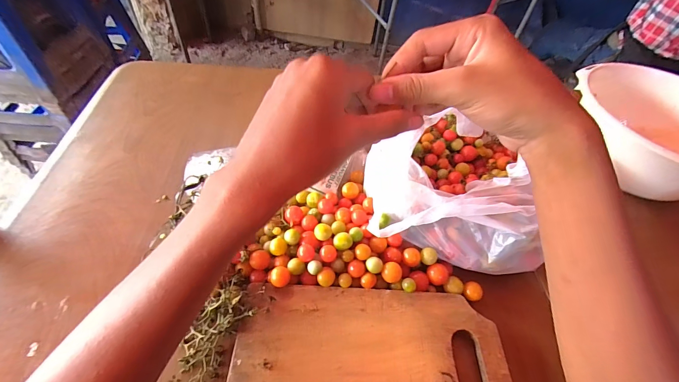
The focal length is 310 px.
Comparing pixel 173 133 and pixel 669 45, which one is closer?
pixel 173 133

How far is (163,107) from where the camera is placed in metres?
0.502

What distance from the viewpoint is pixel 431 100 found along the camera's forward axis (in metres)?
0.213

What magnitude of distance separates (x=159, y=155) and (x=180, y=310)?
31.9 centimetres

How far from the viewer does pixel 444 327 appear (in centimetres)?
30.4

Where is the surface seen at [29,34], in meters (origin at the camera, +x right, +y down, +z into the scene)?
(-0.857, -0.433, 0.868)

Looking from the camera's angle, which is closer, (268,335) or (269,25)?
(268,335)

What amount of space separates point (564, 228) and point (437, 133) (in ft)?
0.865

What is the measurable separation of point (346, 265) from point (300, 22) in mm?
2285

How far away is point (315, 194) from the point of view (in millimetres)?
375

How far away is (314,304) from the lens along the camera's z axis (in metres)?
0.307

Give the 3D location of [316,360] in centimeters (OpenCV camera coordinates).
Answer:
(-2.0, 14.9, 27.6)

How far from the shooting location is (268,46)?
213.5 centimetres

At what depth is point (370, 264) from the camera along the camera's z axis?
1.054 ft

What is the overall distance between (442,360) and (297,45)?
88.48 inches

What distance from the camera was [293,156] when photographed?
180mm

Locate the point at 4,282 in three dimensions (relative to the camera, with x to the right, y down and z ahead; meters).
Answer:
(-0.335, 0.091, 0.314)

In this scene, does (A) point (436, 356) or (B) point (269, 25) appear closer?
(A) point (436, 356)

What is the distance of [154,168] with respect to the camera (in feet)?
1.374

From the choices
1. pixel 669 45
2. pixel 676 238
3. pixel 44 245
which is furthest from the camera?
pixel 669 45

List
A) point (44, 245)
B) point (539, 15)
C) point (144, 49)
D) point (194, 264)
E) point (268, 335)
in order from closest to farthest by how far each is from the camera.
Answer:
point (194, 264) < point (268, 335) < point (44, 245) < point (144, 49) < point (539, 15)

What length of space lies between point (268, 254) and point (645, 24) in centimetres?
168.8

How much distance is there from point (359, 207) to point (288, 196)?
19.2 cm
